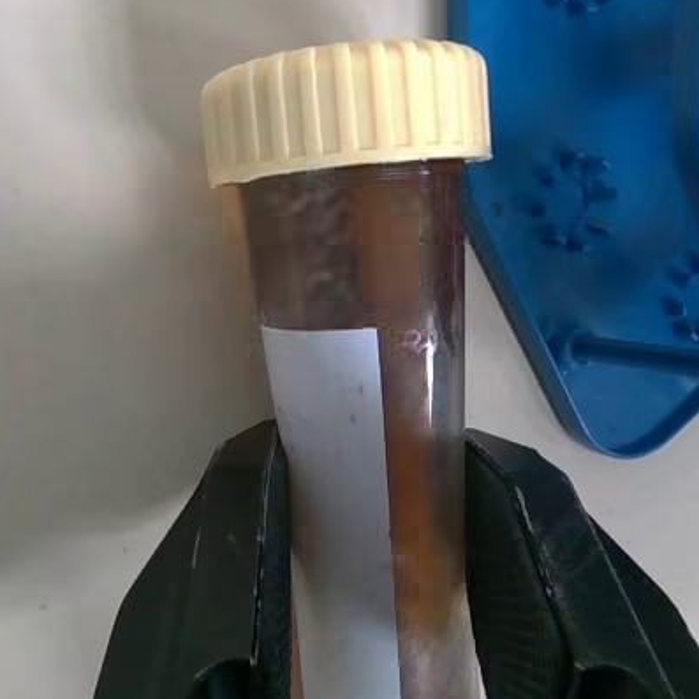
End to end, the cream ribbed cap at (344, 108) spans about 3.2 cm.
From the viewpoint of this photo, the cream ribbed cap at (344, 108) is 7.1 cm away.
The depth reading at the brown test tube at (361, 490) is 8.2 cm.
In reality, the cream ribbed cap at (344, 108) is 1.2 cm wide.
